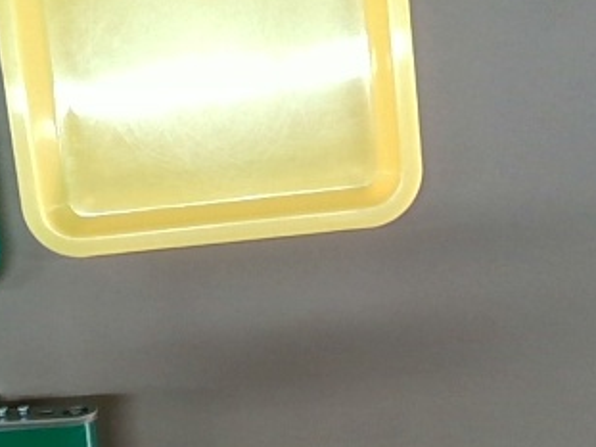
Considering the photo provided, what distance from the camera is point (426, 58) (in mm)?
510

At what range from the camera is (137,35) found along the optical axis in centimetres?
49.9

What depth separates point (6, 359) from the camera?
519 mm

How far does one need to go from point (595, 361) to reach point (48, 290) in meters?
0.39

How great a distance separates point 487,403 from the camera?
537 mm

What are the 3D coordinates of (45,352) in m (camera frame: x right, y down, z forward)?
(-0.182, 0.092, 0.519)

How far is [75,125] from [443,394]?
0.32 metres

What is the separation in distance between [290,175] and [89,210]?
0.465ft

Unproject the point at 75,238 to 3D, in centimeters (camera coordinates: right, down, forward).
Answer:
(-14.9, 1.0, 48.7)

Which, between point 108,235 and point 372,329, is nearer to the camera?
point 108,235

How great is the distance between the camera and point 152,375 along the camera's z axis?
0.52m

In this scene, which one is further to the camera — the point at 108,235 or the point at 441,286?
the point at 441,286

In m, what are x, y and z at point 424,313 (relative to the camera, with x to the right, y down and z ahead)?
(0.088, 0.064, 0.528)

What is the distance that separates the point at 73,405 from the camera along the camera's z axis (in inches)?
20.64

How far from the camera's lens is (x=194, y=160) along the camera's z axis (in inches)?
20.05

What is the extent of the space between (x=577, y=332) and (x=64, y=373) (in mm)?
367

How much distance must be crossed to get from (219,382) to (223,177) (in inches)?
5.77

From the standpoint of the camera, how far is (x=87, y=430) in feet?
1.51

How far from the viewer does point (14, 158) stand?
479mm

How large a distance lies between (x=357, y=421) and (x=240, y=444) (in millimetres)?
86
